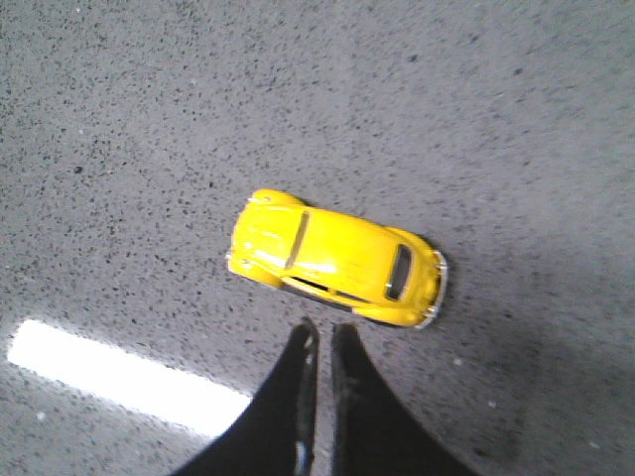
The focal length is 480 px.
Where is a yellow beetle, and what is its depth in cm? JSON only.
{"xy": [375, 270], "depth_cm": 22.3}
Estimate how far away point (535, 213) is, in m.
0.261
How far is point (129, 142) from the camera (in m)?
0.284
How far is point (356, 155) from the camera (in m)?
0.275
